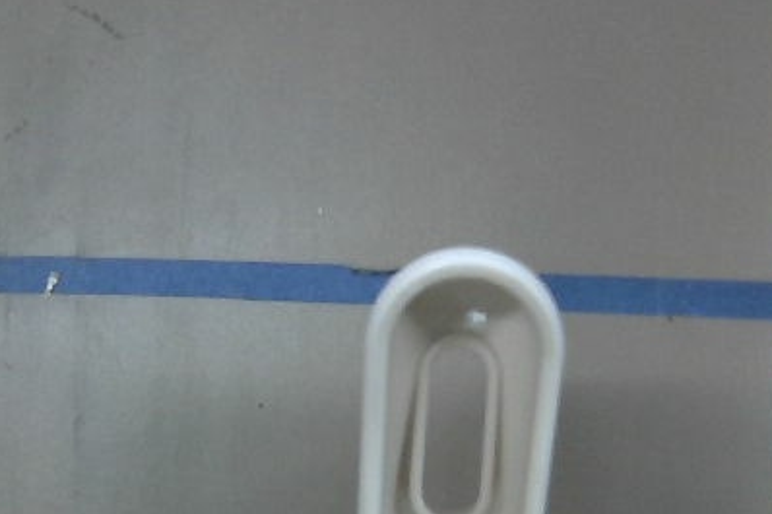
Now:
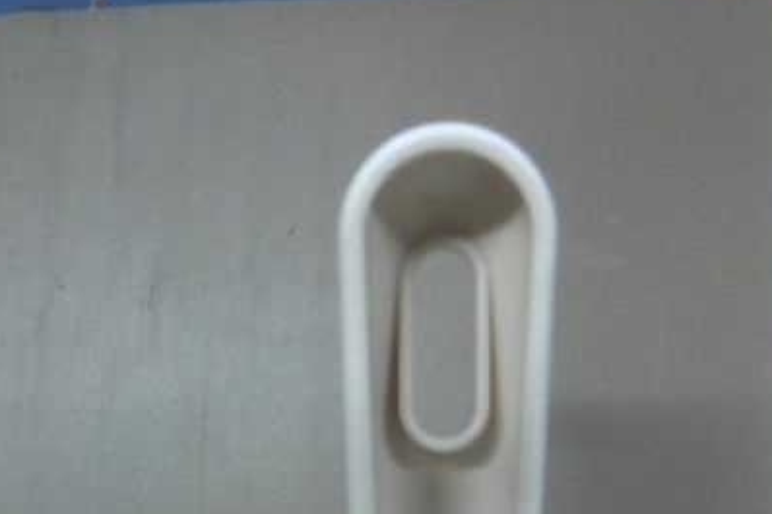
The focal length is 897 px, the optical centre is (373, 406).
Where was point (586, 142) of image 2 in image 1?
[572, 490]
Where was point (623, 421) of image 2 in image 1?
out of view
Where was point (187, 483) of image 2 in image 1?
out of view
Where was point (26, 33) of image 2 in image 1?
out of view
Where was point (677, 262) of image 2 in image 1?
out of view
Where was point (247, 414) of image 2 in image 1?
out of view
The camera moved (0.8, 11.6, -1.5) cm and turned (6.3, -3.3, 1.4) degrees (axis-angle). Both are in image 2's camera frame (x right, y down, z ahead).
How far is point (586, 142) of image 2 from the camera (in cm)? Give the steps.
Match in image 1: (572, 490)
Lens distortion: small
Without the rotation = (572, 490) rotated by (-6.3, 3.3, -1.4) degrees = (634, 587)
Disparity in y = 587 - 142 = 445 px
Pixels from centre = 587 - 406 = 181 px
Depth = (focal length * move down - pixels from centre * move ahead) / disparity = (897 * 11.6 - 181 * (-1.5)) / 445 = (10405.2 - (-271.5)) / 445 = 10676.7 / 445 = 24.0 cm
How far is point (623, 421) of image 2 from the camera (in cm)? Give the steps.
Match in image 1: out of view, so can't triangulate
Estimated depth: about 22.8 cm
